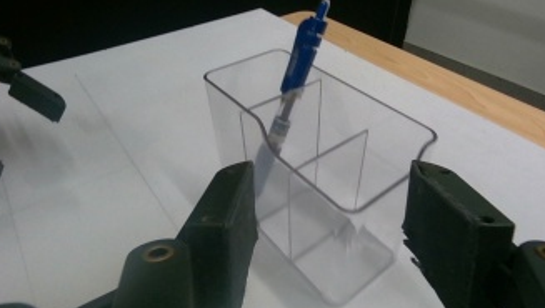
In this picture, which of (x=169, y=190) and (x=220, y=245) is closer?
(x=220, y=245)

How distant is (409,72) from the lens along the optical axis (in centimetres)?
46.4

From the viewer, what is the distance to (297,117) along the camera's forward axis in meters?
0.229

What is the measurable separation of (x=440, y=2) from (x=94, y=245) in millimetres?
1756

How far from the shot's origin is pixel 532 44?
4.448 ft

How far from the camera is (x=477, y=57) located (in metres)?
1.553

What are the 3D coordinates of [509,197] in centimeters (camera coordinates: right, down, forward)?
(18.4, 3.4, 26.6)

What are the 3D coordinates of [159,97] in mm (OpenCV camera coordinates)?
(-119, -60, 398)

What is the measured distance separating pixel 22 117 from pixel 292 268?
1.037 ft

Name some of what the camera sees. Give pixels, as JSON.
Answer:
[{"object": "clear divided organizer", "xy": [322, 177]}]

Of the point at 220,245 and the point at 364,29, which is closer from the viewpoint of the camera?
the point at 220,245

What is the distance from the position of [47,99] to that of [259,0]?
3.142ft

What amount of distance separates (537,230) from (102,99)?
1.363 ft

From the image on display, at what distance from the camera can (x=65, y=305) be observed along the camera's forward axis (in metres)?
0.221

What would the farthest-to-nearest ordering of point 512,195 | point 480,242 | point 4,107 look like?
1. point 4,107
2. point 512,195
3. point 480,242

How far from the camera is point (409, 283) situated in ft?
0.713

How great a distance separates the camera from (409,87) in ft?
1.302

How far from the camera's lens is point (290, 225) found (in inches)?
8.05
